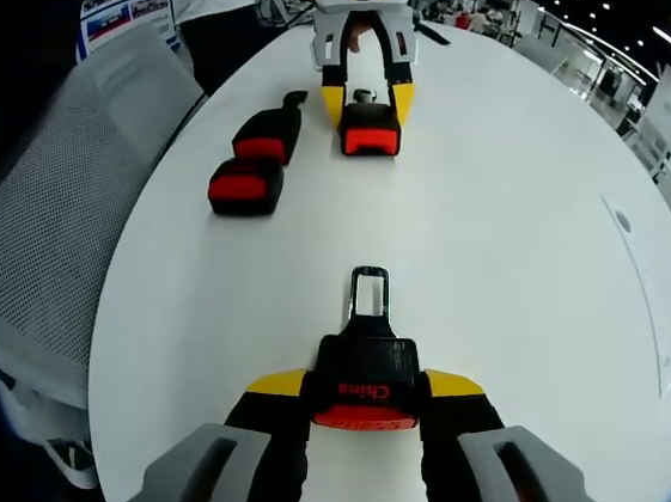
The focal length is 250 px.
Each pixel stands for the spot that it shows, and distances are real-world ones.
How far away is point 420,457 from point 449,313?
90mm

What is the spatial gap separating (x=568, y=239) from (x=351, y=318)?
0.221m

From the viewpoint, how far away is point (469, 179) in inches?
7.92

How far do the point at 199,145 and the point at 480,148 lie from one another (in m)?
0.315

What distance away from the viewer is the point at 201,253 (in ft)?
0.554

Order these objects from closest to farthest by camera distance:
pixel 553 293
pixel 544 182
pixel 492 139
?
1. pixel 553 293
2. pixel 544 182
3. pixel 492 139

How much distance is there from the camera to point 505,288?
147mm

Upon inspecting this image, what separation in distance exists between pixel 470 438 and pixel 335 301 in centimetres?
10.8

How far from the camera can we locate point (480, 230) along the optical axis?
17.2 centimetres

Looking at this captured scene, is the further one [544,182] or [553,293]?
[544,182]

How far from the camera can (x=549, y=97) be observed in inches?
15.47

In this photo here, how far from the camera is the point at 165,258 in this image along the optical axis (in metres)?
0.168

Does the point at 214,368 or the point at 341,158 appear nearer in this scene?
the point at 214,368

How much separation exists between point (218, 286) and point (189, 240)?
0.169 ft

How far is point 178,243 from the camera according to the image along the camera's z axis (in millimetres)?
175

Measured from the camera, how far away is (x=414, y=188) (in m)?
0.195

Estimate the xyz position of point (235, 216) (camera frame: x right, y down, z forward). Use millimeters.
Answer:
(-78, -26, 185)

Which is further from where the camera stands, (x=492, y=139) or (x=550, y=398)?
(x=492, y=139)

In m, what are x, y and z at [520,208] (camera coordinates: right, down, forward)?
(0.168, -0.039, 0.184)

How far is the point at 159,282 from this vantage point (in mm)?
157

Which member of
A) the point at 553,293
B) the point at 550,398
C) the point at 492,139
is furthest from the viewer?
the point at 492,139

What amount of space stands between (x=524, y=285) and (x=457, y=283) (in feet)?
0.192

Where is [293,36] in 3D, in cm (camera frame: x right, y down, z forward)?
(-14.4, -64.5, 55.4)
